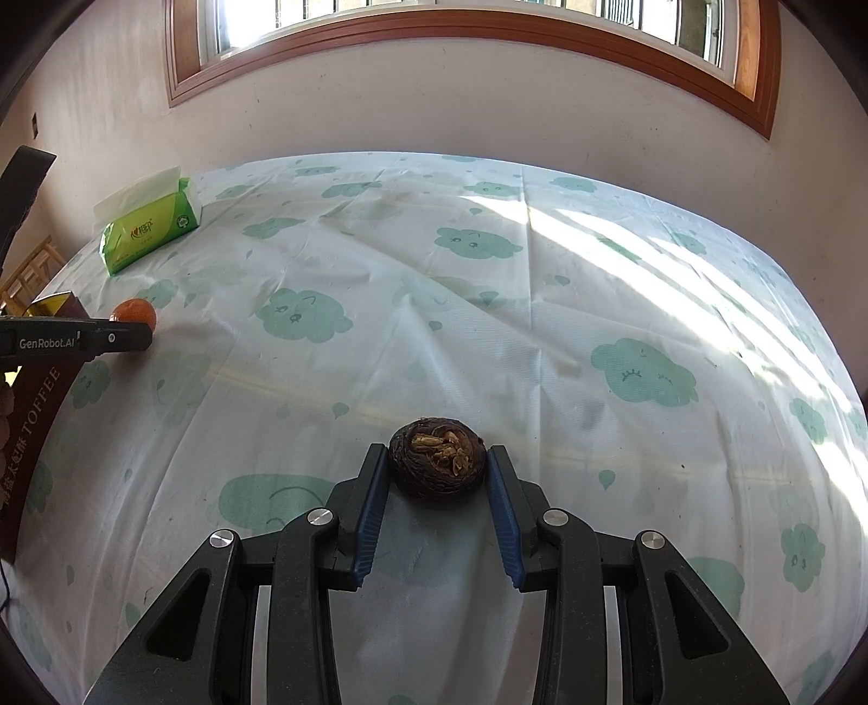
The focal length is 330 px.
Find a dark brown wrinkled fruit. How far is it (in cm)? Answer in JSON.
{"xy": [435, 456], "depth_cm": 10.8}
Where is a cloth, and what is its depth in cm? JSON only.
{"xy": [652, 373], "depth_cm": 15.6}
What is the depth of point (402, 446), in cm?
11.2
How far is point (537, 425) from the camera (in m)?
0.14
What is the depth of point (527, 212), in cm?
28.1
